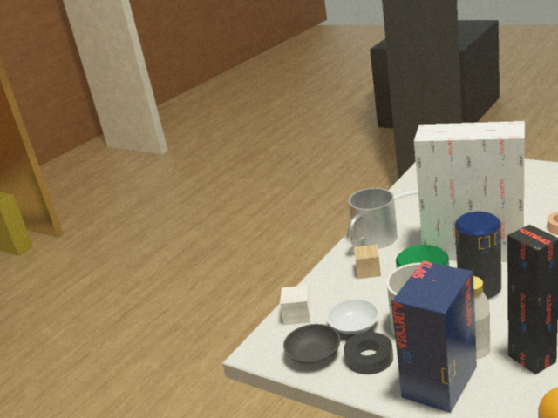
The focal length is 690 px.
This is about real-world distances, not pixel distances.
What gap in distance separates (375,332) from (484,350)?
0.500 ft

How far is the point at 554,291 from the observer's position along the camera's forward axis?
0.84 meters

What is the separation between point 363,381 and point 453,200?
335 millimetres

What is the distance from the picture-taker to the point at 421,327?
0.81 metres

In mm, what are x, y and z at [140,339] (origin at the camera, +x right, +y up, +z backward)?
(-491, -464, -2483)

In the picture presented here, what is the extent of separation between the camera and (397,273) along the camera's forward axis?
1004 millimetres

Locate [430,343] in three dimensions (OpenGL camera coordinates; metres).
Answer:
(0.180, -0.160, -0.816)

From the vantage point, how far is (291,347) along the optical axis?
100.1 cm

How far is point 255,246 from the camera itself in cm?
292.4

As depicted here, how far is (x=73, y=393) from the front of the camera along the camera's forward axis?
89.98 inches

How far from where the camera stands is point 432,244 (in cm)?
113.8

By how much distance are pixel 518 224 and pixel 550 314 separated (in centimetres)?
24.8

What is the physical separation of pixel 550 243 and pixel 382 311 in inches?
12.63

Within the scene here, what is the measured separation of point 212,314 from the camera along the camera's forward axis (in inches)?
100.03
